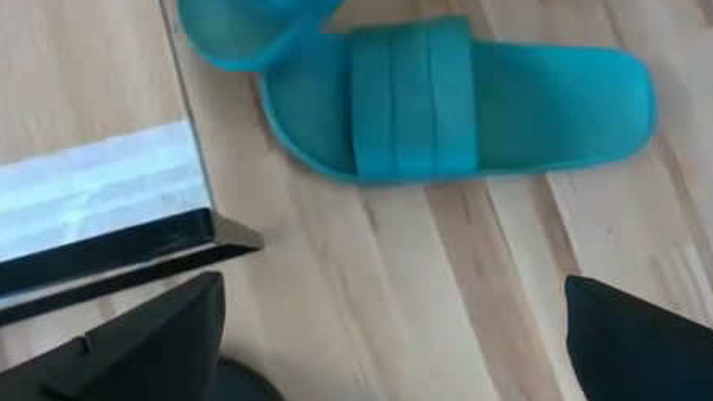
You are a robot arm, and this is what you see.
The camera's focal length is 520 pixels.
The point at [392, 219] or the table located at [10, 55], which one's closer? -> table located at [10, 55]
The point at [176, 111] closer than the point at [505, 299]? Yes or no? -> yes
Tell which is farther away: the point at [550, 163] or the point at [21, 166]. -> point at [550, 163]
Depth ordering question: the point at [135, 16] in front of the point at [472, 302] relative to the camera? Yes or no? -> yes
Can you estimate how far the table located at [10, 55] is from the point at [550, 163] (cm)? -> 30.7
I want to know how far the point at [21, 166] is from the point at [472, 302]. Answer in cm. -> 27.6
